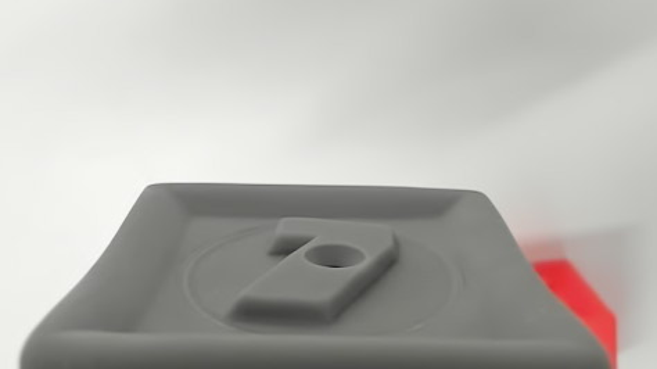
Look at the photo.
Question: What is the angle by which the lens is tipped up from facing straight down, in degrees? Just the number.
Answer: 16

